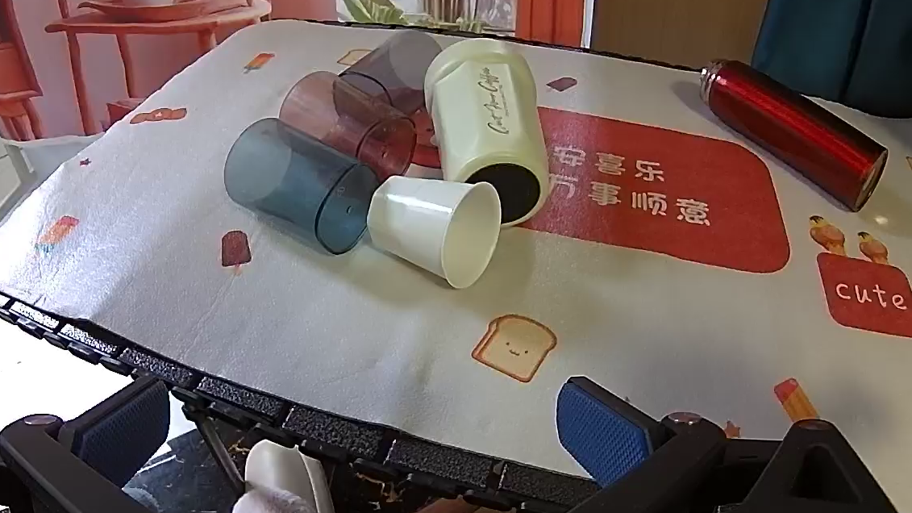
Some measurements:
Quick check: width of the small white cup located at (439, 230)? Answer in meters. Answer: 0.055 meters
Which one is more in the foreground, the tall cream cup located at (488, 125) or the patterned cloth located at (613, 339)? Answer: The patterned cloth
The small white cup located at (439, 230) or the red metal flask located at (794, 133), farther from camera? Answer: The red metal flask
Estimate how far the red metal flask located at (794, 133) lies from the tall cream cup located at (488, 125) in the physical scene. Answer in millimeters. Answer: 291 millimeters
